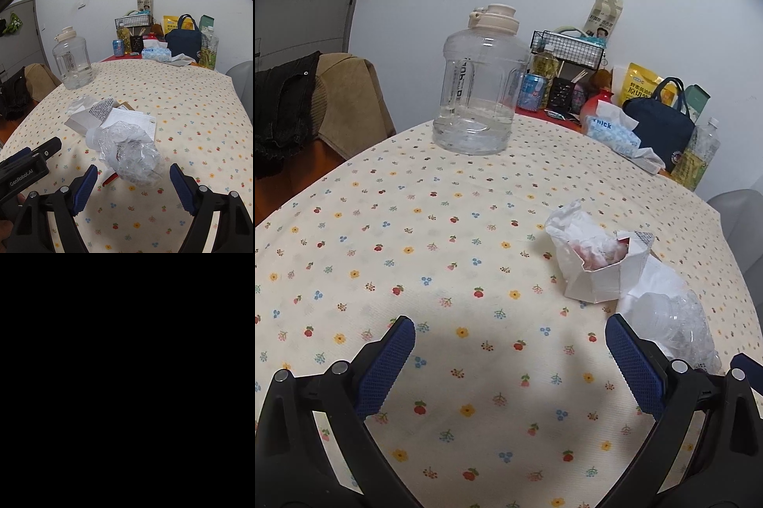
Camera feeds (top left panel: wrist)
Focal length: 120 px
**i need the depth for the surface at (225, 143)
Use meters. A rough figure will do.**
Somewhere near 0.16m.

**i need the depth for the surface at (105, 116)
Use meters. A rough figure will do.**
Somewhere near 0.19m.

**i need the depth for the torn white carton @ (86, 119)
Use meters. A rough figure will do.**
Somewhere near 0.17m.

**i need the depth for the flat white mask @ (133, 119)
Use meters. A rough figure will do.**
Somewhere near 0.19m.

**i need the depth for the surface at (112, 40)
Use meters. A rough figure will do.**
Somewhere near 0.87m.

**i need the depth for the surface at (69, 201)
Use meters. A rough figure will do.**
Somewhere near 0.06m.

